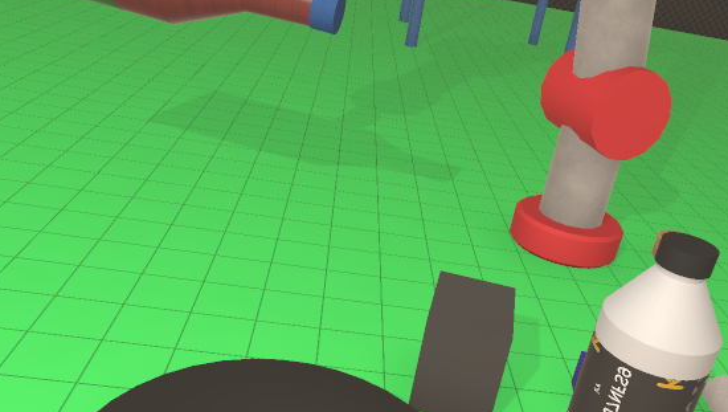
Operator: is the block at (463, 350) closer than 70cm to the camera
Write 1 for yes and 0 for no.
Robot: 1
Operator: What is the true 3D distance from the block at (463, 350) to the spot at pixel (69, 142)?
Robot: About 55.3cm
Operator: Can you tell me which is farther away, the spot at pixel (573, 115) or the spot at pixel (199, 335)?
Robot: The spot at pixel (573, 115)
